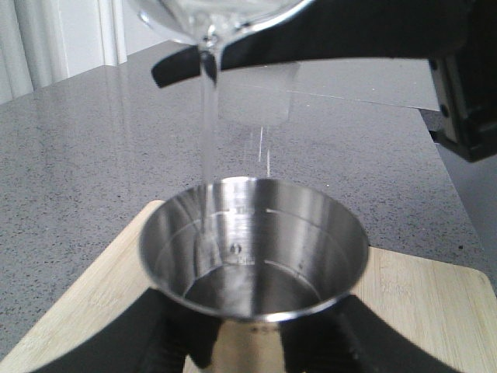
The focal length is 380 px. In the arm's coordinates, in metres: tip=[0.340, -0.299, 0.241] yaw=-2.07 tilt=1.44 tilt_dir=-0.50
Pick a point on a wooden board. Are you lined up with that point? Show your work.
Wooden board: at (440, 305)
Where the gripper would land if lowered straight down: (247, 279)
Error right in the image ≈ 0.137 m
Error up in the image ≈ 0.100 m, after correcting for the viewing angle (in raw pixels, the point is below the landing spot)
Image right, in the arm's axes = (cos(yaw), sin(yaw)) = (cos(-2.07), sin(-2.07)) = (-0.479, -0.878)
Image up, in the arm's axes = (-sin(yaw), cos(yaw)) = (0.878, -0.479)
Move = error right × image right + error up × image up = 0.137 × (-0.479, -0.878) + 0.100 × (0.878, -0.479) = (0.022, -0.168) m
Target = tip + move = (0.340, -0.299) + (0.022, -0.168) = (0.362, -0.467) m
Distance to move = √(0.022² + (-0.168)²) = 0.169 m
Lined up (within 0.02 m)? 0.169 ≥ 0.02, so no
